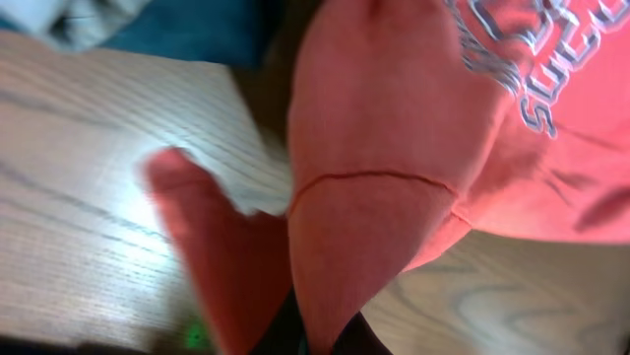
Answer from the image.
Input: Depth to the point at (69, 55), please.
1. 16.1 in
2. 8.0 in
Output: 2. 8.0 in
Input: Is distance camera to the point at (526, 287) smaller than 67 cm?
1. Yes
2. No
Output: 1. Yes
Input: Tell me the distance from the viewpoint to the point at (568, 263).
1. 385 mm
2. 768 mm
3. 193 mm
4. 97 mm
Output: 1. 385 mm
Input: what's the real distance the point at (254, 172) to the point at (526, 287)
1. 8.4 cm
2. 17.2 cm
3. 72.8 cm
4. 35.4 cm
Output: 4. 35.4 cm
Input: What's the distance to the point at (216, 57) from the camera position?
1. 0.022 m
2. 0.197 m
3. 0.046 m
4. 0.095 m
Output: 2. 0.197 m
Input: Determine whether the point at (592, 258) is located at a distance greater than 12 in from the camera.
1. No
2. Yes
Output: 2. Yes
